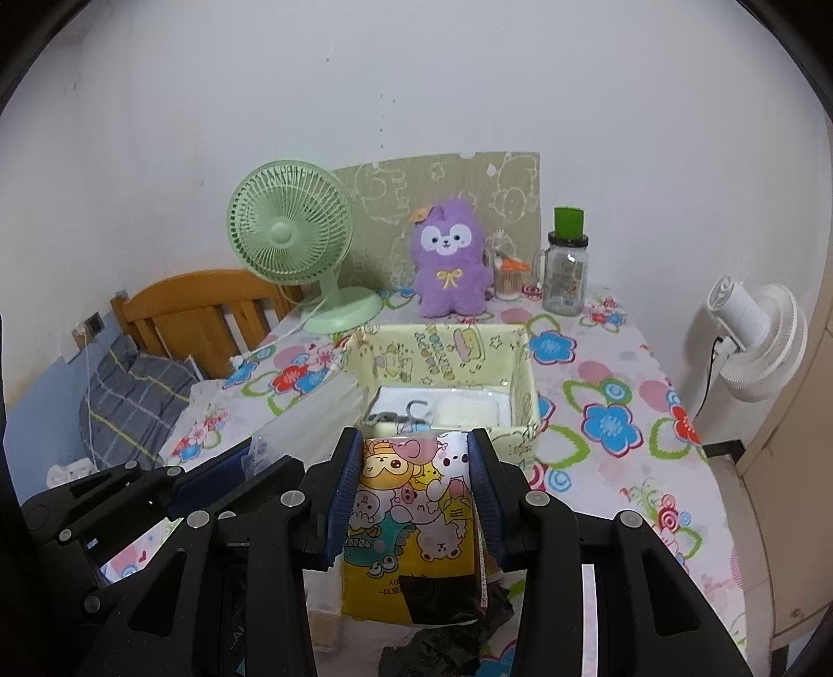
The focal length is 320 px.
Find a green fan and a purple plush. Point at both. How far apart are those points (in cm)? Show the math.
Green fan: at (290, 222), depth ≈ 42.5 cm
Purple plush: at (452, 280), depth ≈ 54.0 cm
Gap in the image plane ≈ 26.1 cm
Depth gap = 54.0 − 42.5 = 11.5 cm
Distance = √(gap in the image plane² + depth gap²) = √(26.1² + 11.5²) = 28.5 cm
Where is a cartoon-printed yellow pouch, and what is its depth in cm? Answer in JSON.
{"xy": [412, 546], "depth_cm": 9.8}
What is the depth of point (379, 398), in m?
0.407
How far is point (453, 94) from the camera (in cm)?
44.8
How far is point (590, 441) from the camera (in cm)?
30.9
